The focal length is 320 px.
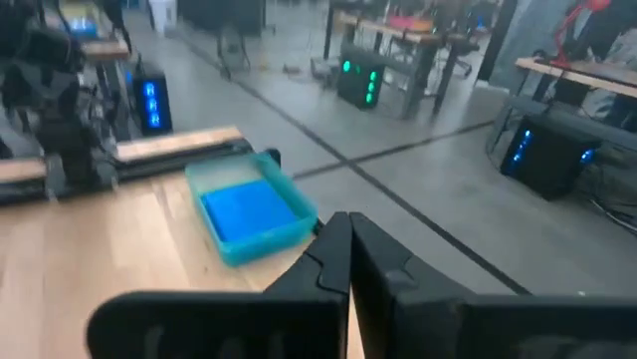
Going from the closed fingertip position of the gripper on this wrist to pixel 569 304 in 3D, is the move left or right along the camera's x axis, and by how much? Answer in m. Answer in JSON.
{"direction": "right", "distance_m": 0.019}

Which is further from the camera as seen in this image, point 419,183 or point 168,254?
point 419,183

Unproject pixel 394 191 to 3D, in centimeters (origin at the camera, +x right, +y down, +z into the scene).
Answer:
(57.7, 10.5, 239.2)

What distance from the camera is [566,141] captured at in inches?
92.73

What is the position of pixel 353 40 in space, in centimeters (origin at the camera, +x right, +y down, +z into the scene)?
(45.8, -170.5, 398.6)

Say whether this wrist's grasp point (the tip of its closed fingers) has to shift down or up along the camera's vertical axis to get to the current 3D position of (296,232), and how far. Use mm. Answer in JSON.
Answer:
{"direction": "down", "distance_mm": 81}

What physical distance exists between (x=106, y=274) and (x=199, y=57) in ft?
16.468

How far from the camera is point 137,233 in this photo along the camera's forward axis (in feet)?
1.938

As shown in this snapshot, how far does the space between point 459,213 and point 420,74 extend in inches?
71.00

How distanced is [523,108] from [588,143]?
63.0cm

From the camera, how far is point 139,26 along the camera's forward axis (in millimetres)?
5697

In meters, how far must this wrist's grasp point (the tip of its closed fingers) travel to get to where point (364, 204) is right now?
2.138

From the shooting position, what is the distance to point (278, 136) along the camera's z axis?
9.616 feet

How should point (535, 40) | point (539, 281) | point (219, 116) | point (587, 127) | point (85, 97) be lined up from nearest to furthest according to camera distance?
point (85, 97) < point (539, 281) < point (587, 127) < point (219, 116) < point (535, 40)

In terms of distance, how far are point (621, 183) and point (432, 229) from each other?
2.140 meters

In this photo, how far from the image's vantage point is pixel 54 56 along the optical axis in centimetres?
44.8

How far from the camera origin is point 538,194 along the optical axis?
8.508 feet

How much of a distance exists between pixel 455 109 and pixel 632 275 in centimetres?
267.4

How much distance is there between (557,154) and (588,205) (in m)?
0.555

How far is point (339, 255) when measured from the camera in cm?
7.4

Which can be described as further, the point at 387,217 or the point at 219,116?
the point at 219,116

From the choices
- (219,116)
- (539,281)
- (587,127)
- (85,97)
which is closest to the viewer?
(85,97)

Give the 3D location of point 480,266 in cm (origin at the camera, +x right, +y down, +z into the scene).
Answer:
(94.3, 51.3, 184.6)

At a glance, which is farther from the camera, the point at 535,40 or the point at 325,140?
the point at 535,40

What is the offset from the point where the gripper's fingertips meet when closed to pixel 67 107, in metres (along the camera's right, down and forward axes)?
(-0.361, -0.117, 0.337)

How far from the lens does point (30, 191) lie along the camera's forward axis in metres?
0.625

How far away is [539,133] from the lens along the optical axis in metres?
2.498
